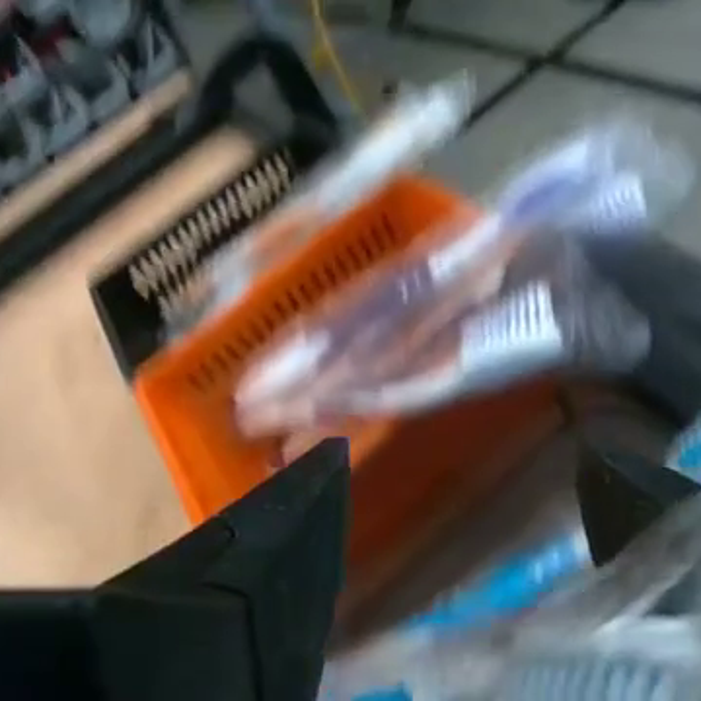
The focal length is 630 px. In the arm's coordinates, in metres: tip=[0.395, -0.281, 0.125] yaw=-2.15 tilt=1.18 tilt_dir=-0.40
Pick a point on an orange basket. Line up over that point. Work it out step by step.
Orange basket: pixel (421, 456)
Spot straight below the gripper: (563, 629)
Error right in the image ~ -0.035 m
Error up in the image ~ 0.059 m
Image right, in the arm's axes = (cos(yaw), sin(yaw)) = (cos(-2.15), sin(-2.15)) = (-0.547, -0.837)
Image up, in the arm's axes = (-sin(yaw), cos(yaw)) = (0.837, -0.547)
Move = error right * image right + error up * image up = -0.035 * (-0.547, -0.837) + 0.059 * (0.837, -0.547) = (0.069, -0.003) m
Goal = tip + move = (0.395, -0.281) + (0.069, -0.003) = (0.464, -0.284) m
Length of the move = sqrt(0.069**2 + (-0.003)**2) = 0.069 m
Lined up to begin with (within 0.02 m)? 0.069 >= 0.02, so no
